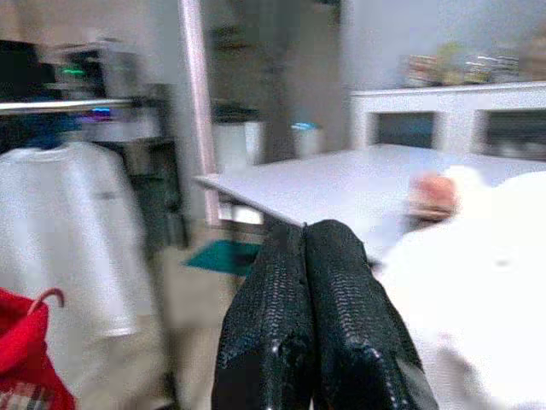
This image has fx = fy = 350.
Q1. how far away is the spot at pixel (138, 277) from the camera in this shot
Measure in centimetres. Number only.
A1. 88.4

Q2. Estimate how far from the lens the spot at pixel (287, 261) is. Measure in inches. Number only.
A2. 2.9

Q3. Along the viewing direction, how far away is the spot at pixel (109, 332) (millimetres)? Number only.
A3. 813

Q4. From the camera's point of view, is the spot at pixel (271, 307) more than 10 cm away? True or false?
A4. false

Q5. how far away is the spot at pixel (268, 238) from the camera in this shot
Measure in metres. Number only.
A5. 0.089

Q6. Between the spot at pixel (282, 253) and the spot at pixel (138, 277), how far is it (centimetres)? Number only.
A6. 90.2

